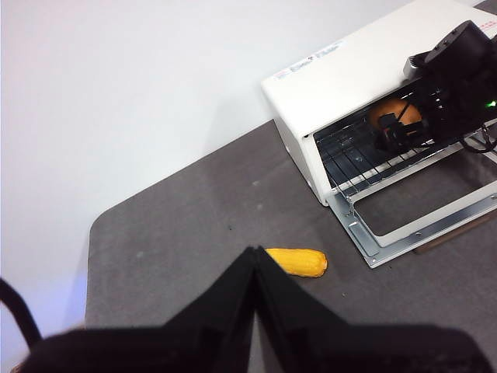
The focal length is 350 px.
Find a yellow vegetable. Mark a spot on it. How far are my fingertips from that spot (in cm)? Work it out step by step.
Where the fingertips would meet: at (257, 271), depth ≈ 12.3 cm
Yellow vegetable: at (300, 262), depth ≈ 57.4 cm
Ahead = object depth - fingertip depth = 57.4 - 12.3 = 45.1 cm
Right of the fingertips ≈ 7.5 cm
Down from the fingertips ≈ 9.3 cm
Distance = √(ahead² + right² + down²) = √(45.1² + 7.5² + 9.3²) = 46.7 cm
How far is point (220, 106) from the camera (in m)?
0.87
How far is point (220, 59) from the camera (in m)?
0.80
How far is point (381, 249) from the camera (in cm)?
52.2
